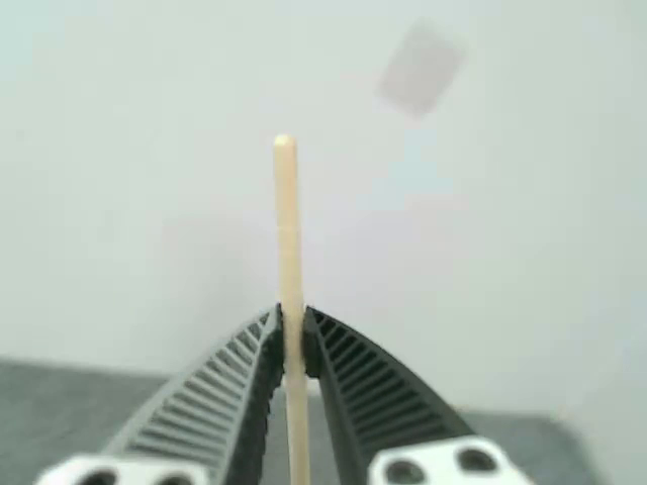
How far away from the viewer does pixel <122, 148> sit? Approximately 373 millimeters.
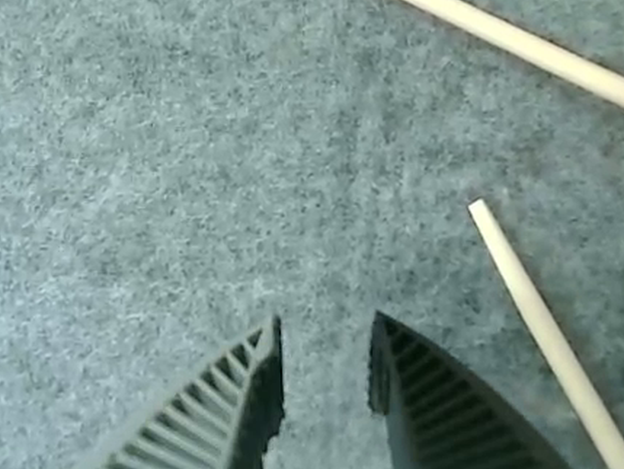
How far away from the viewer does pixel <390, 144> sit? Approximately 164 millimeters.
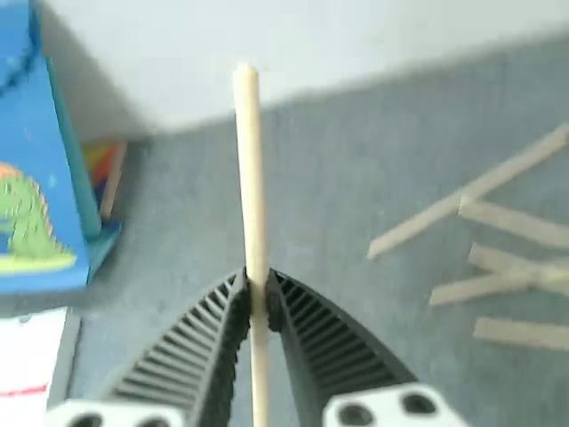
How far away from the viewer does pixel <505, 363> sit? Approximately 298 millimeters.
